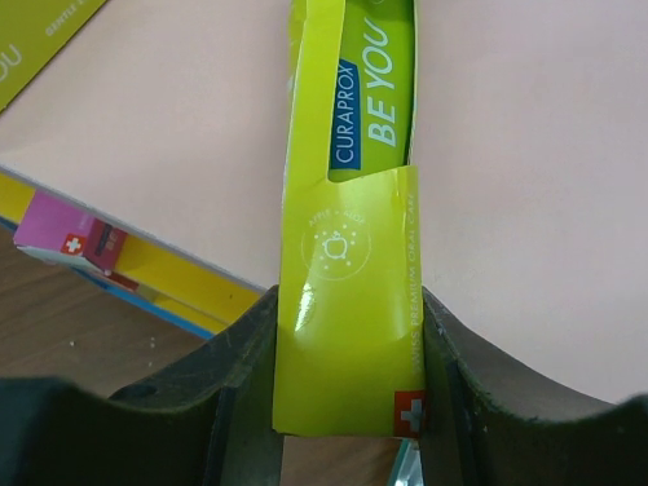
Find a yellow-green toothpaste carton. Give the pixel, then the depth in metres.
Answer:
(352, 176), 0.121 metres

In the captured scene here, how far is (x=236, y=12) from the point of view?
0.186 meters

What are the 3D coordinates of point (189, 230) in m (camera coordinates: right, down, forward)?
(-0.041, -0.004, 0.159)

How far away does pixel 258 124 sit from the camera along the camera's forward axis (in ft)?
0.561

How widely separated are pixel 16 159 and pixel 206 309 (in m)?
0.137

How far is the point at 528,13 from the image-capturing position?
0.621 feet

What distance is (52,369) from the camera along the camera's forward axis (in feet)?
1.768

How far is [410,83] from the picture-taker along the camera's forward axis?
13.6cm

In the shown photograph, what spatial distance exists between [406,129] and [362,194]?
0.097 feet

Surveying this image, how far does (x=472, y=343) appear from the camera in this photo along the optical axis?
0.320 ft

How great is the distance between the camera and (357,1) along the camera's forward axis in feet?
0.451

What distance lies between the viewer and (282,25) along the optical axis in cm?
18.5

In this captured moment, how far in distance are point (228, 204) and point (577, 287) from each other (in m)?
0.112

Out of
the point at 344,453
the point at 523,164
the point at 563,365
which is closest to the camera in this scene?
the point at 563,365

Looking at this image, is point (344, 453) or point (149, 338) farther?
point (149, 338)

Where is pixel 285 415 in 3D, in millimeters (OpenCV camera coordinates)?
(-8, 36, 106)

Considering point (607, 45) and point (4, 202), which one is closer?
point (607, 45)

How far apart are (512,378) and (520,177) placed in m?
0.104
